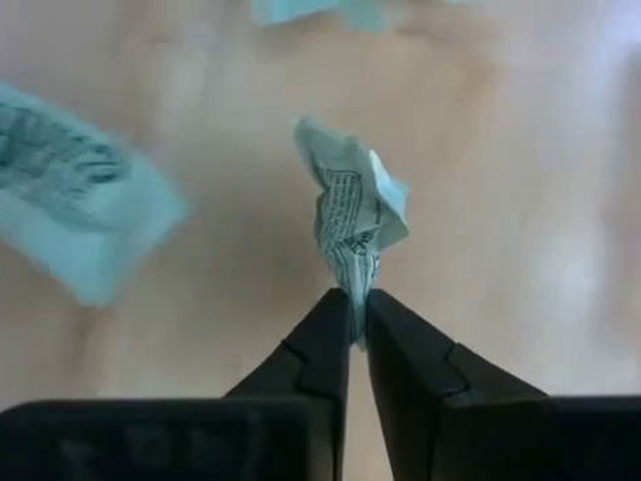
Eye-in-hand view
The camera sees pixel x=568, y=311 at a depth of 13.7cm.
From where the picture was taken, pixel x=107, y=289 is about 9.4cm away.
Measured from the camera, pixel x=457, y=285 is 12.5cm away.
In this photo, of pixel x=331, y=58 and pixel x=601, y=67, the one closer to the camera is pixel x=331, y=58.
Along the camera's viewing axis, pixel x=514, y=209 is 12.8cm out.
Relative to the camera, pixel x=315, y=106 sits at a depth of 10.9cm.
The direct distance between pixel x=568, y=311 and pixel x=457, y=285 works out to 4.2cm.
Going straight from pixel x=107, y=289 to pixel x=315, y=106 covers 6.5cm.
